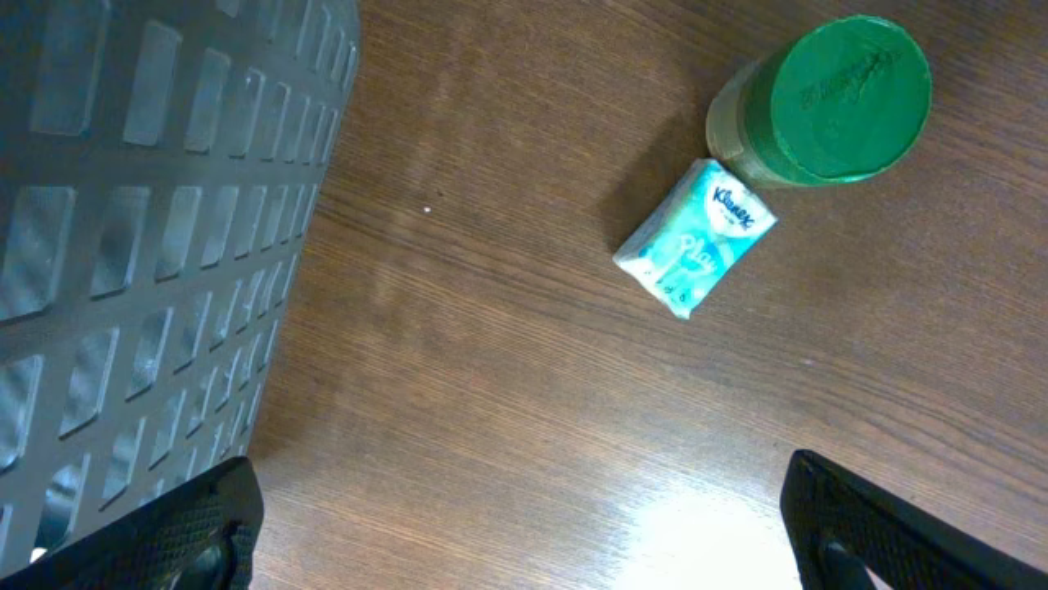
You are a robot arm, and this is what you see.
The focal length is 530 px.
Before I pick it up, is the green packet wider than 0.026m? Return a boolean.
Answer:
True
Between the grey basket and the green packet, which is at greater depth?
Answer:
green packet
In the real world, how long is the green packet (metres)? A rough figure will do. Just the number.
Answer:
0.07
